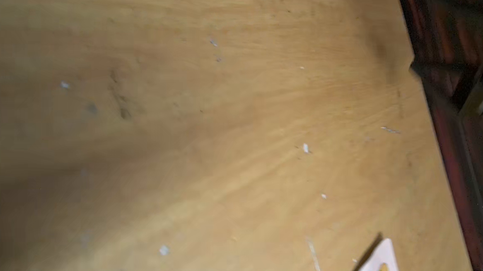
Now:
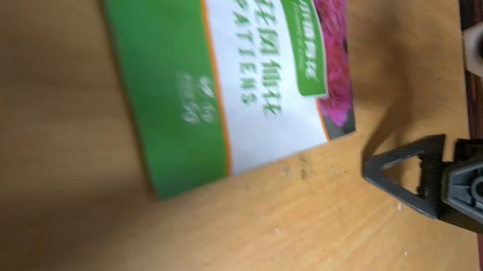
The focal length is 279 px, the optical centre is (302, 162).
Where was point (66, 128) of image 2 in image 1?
out of view
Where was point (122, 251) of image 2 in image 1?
out of view
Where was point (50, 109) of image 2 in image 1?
out of view
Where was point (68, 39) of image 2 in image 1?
out of view
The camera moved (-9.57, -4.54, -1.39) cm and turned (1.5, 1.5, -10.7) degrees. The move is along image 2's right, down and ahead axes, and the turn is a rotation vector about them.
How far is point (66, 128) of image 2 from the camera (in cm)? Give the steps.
In image 1: out of view, so can't triangulate
Estimated depth ≈ 8.3 cm
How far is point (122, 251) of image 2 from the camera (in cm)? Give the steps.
In image 1: out of view, so can't triangulate
Estimated depth ≈ 9.2 cm
